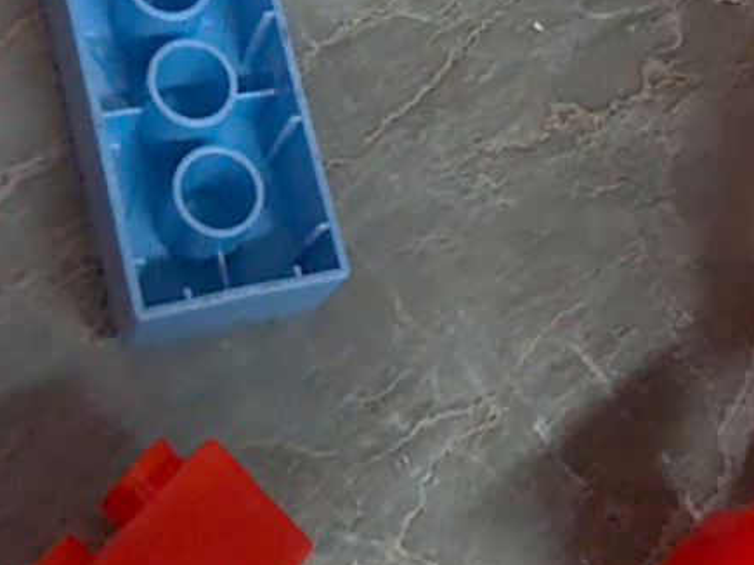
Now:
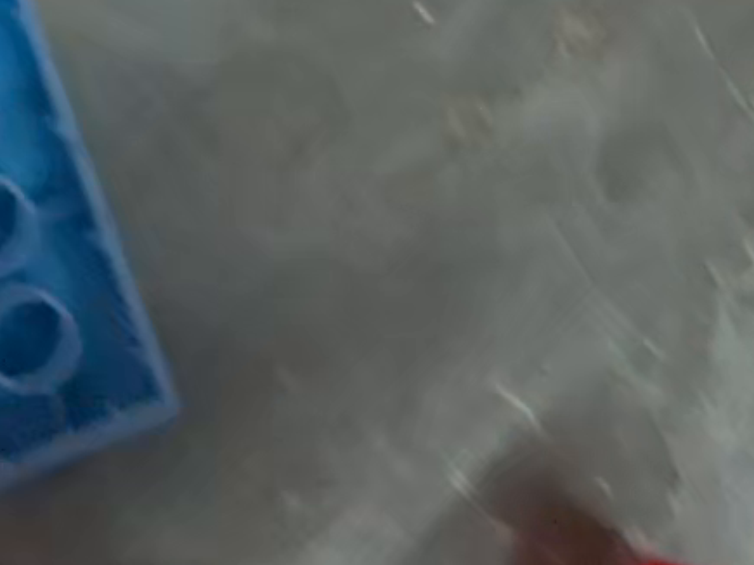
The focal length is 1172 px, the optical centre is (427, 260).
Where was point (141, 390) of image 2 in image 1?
[326, 262]
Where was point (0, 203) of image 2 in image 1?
[215, 74]
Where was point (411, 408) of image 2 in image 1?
[505, 355]
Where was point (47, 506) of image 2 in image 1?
[171, 382]
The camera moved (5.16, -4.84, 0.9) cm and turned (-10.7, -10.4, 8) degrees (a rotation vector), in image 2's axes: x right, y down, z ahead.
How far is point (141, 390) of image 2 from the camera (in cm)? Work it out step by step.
In image 1: (326, 262)
Lens distortion: small, but non-square pixels can throw off triangulation
Depth ~ 16.1 cm
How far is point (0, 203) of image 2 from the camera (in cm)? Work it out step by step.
In image 1: (215, 74)
Lens distortion: small, but non-square pixels can throw off triangulation
Depth ~ 16.3 cm
